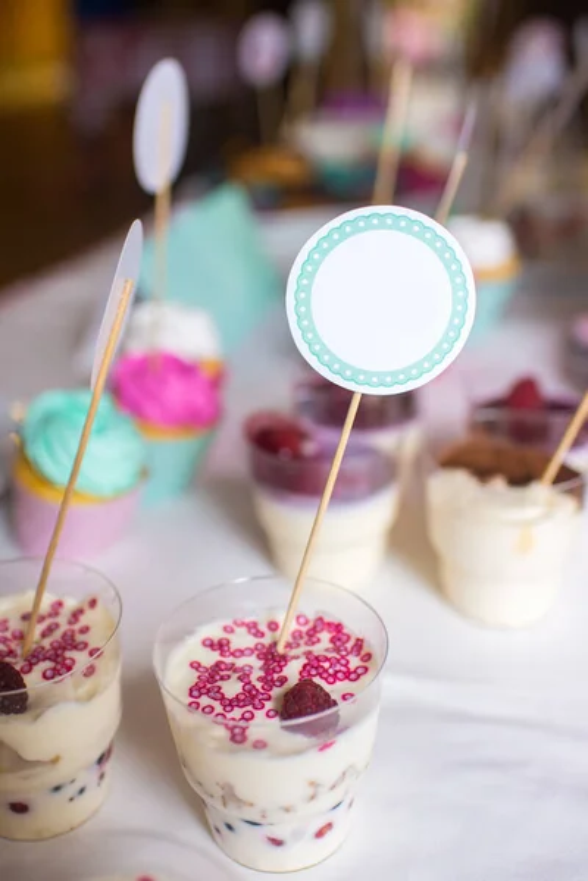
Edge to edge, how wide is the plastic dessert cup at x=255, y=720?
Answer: Somewhere near 60mm.
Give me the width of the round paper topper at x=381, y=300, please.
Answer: Just about 54mm.
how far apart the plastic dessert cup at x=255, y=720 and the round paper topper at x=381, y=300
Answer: My estimate is 125mm.
